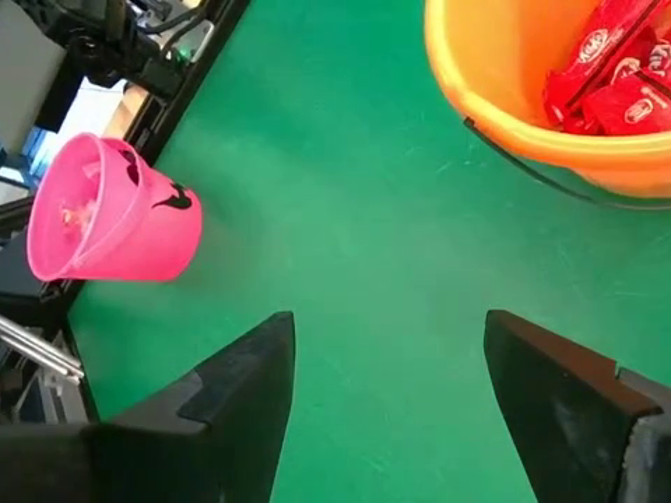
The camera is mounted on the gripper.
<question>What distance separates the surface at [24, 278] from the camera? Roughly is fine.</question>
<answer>62 centimeters.</answer>
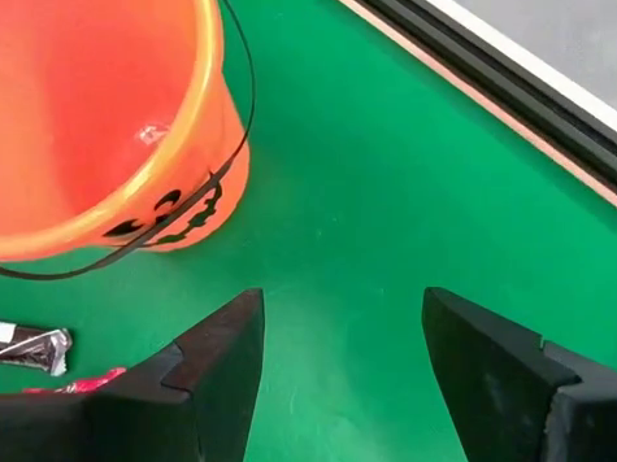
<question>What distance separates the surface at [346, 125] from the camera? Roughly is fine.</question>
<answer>29 centimeters.</answer>
